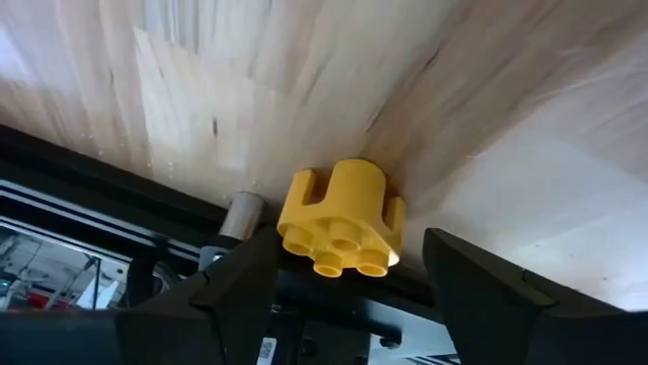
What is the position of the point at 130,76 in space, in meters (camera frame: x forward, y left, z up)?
(0.087, 0.053, 0.029)

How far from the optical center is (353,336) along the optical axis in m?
0.13

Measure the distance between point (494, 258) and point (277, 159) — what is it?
66 millimetres

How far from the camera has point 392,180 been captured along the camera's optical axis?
98 millimetres

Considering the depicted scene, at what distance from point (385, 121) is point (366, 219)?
0.03 m

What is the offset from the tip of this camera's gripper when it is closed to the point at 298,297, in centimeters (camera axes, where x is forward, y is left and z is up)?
(2.9, 2.2, -2.8)

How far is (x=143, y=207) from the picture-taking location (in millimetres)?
129

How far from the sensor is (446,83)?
6.7cm

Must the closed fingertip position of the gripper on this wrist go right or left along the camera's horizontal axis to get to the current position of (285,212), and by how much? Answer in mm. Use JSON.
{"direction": "left", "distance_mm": 22}

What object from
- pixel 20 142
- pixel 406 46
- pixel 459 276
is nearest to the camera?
pixel 406 46

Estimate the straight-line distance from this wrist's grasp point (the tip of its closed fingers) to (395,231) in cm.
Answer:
1.9

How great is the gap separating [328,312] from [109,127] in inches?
4.18

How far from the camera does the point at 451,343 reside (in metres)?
0.14

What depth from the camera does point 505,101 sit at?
0.07 metres

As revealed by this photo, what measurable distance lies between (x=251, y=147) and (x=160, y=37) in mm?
38

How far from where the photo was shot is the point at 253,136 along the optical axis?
96mm

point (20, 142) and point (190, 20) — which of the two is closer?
point (190, 20)

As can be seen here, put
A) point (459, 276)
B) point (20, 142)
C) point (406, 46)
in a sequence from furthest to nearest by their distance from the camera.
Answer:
point (20, 142) → point (459, 276) → point (406, 46)

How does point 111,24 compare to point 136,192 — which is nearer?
point 111,24

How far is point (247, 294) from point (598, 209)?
9.4cm

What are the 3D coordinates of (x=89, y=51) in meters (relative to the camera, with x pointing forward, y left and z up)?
(0.083, 0.060, 0.034)

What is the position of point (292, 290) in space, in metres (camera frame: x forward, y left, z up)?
(0.134, 0.014, -0.043)

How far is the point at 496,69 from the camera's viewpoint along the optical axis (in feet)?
0.20

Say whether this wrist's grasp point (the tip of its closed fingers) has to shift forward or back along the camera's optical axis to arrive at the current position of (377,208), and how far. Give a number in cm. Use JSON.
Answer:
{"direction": "back", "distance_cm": 2.1}

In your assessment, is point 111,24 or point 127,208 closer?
point 111,24

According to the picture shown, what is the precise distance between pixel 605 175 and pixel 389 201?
0.05 m

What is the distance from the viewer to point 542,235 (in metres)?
0.10
